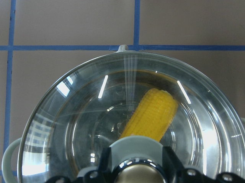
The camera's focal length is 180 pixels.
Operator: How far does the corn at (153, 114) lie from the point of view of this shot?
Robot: 230 mm, roughly.
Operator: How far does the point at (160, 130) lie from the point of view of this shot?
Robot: 232 mm, roughly.
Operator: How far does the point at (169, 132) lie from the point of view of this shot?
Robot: 271 mm, roughly.
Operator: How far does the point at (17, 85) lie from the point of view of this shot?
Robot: 335 mm, roughly.
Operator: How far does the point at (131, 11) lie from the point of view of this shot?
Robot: 336 mm, roughly.
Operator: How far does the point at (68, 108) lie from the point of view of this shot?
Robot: 219 mm, roughly.
